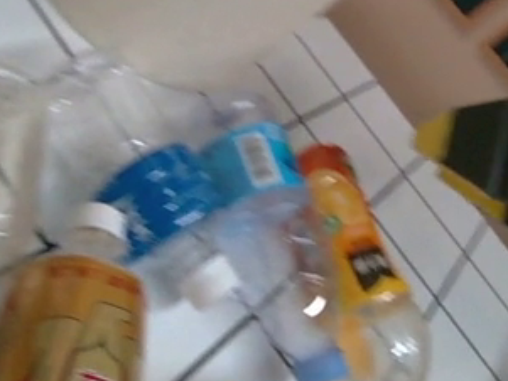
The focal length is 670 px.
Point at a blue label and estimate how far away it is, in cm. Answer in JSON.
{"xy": [164, 193], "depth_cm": 36.2}
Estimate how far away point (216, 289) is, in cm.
37.0
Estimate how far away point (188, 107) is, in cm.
51.8
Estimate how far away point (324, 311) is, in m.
0.46
